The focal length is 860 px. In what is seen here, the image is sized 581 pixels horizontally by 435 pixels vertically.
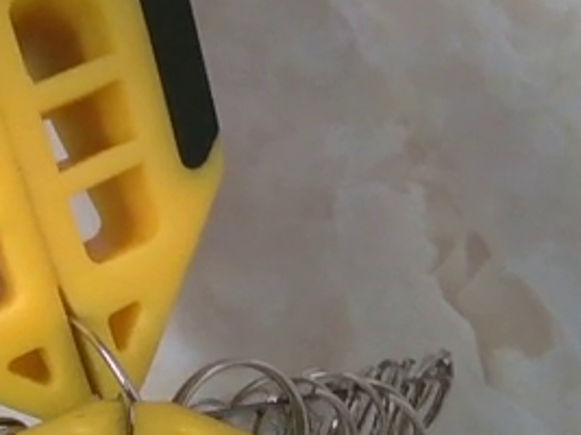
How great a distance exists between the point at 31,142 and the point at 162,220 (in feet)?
0.07

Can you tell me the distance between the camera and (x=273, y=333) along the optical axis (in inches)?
10.09

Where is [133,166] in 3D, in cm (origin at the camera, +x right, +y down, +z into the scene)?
(-1.9, -0.6, 10.4)

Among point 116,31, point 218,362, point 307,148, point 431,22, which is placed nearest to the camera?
point 116,31

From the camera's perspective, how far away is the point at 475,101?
0.30m

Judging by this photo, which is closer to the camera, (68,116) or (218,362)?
(68,116)

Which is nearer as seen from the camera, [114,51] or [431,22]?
[114,51]

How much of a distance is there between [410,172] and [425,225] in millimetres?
18

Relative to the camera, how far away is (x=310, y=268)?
0.27 metres

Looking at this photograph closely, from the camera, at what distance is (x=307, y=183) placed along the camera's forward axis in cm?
27.7

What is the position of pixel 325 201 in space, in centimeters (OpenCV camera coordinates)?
(1.0, -0.5, 27.6)

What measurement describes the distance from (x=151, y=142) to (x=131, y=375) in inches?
1.22

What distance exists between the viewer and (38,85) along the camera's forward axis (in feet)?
0.31

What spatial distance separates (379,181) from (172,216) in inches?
7.04

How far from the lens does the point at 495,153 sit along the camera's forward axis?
0.963 feet

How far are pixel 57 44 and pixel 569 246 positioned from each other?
21.6 cm

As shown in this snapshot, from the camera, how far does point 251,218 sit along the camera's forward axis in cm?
26.9

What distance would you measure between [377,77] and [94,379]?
0.679 ft

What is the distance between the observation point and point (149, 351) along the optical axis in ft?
0.37

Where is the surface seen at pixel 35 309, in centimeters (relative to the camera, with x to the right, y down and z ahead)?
(-3.0, 1.1, 10.1)

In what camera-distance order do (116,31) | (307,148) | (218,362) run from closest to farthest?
1. (116,31)
2. (218,362)
3. (307,148)

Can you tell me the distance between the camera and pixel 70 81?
0.315 ft

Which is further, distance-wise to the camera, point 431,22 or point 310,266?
point 431,22
